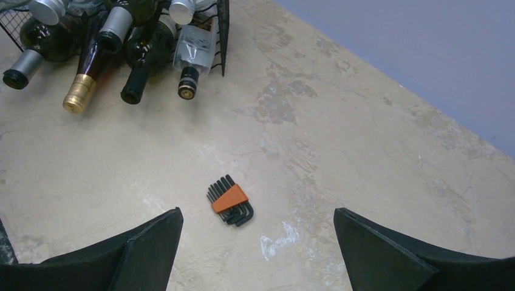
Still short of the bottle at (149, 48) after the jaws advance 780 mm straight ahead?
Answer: no
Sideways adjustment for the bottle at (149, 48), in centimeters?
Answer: left by 19.0
